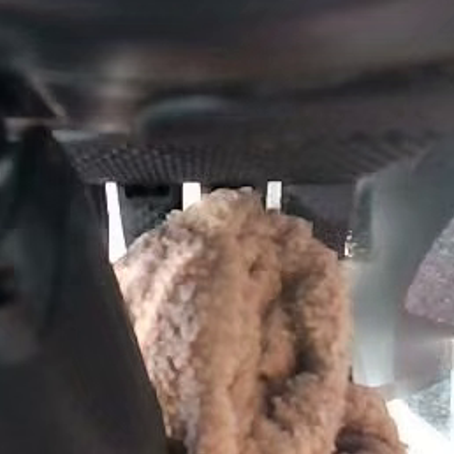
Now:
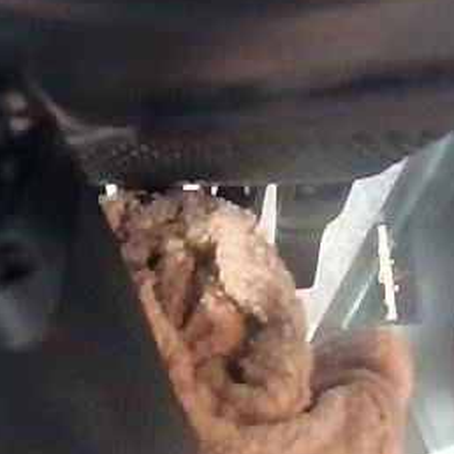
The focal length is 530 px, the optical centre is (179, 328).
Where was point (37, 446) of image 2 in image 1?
on the gripper
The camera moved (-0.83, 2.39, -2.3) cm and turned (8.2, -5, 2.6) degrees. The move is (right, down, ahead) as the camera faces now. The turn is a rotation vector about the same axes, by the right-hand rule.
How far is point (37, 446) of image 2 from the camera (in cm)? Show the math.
Same point in image 1: it moves with the camera, so can't triangulate
Depth ≈ 6.2 cm
